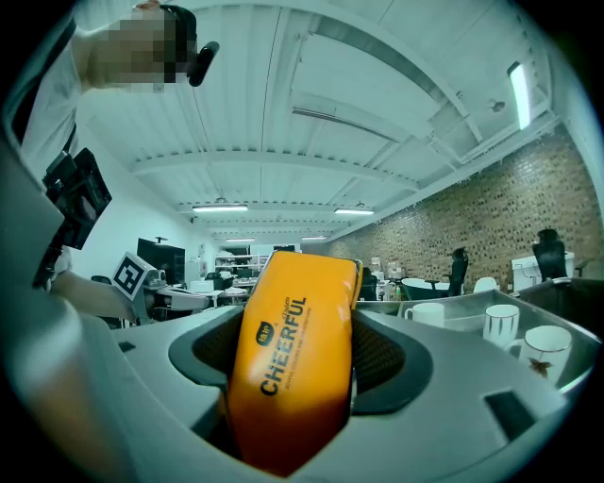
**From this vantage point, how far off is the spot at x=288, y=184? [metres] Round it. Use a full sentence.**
The camera sees the spot at x=288, y=184 at a depth of 2.9m.

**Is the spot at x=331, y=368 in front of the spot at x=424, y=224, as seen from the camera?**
Yes

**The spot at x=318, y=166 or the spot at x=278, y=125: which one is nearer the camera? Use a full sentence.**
The spot at x=318, y=166 and the spot at x=278, y=125 differ in depth, and the closer of them is the spot at x=278, y=125.

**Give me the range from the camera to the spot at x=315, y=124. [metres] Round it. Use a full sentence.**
From the viewpoint of this photo, the spot at x=315, y=124 is 1.5m away.

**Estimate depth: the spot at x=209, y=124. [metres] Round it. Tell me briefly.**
The spot at x=209, y=124 appears at a camera distance of 1.3m.

